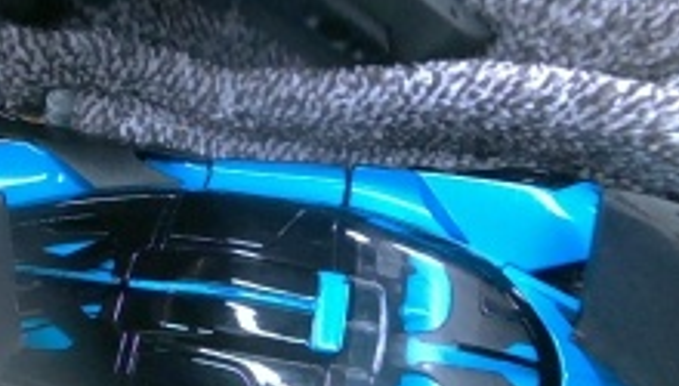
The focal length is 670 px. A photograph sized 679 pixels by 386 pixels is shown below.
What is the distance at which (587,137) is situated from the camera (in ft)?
0.360

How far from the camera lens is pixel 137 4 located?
10.6 centimetres

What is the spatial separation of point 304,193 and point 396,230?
0.051ft

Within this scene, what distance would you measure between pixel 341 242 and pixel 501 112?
0.033 meters

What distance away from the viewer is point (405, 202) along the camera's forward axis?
108 millimetres

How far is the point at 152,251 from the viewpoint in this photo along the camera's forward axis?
9.7 centimetres

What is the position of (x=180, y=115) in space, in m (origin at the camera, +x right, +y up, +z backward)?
(-0.027, 0.013, -0.113)

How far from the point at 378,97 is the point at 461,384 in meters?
0.045

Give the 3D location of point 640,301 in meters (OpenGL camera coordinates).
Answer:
(0.033, -0.012, -0.081)

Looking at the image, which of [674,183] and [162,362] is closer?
[162,362]

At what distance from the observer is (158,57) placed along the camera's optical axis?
0.359ft

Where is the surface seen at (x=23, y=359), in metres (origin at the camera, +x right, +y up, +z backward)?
(-0.042, -0.022, -0.085)

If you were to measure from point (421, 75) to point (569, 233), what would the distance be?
33mm

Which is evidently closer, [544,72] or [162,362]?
[162,362]

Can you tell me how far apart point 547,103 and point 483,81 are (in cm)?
1.0

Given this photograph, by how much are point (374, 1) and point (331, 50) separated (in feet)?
0.035

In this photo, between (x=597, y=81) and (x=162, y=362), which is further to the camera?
(x=597, y=81)

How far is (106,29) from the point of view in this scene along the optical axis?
108mm

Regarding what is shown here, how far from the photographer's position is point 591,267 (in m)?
0.090

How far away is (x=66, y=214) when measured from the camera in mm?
103

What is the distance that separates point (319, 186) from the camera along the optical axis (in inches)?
4.27
